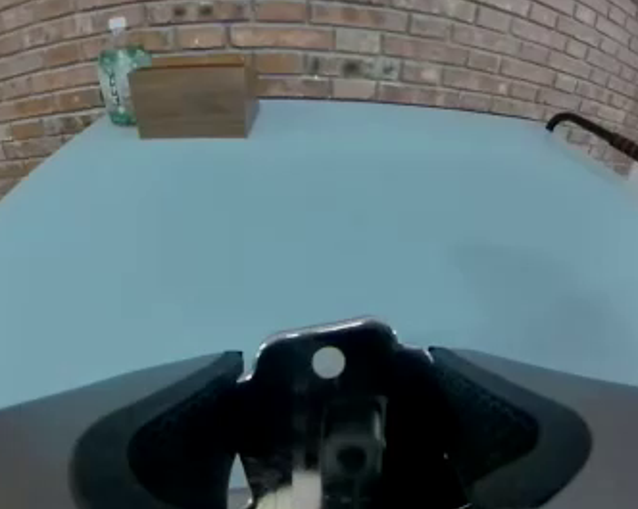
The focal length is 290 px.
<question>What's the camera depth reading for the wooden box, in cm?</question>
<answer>38.4 centimetres</answer>
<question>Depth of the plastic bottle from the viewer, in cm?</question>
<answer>38.9 centimetres</answer>
